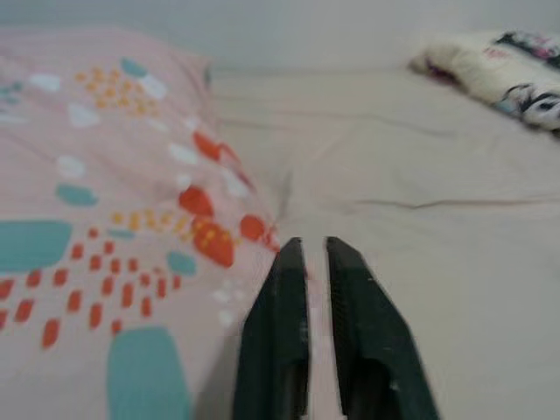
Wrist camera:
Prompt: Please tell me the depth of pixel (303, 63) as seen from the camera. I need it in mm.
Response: around 889 millimeters

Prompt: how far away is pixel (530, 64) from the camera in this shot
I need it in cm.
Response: around 80.0 centimeters

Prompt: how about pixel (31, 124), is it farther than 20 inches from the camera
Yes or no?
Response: no

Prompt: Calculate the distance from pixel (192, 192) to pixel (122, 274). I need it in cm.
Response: around 10.2 centimeters

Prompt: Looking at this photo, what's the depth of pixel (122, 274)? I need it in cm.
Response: around 13.7 centimeters

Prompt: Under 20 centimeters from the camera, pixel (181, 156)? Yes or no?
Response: no

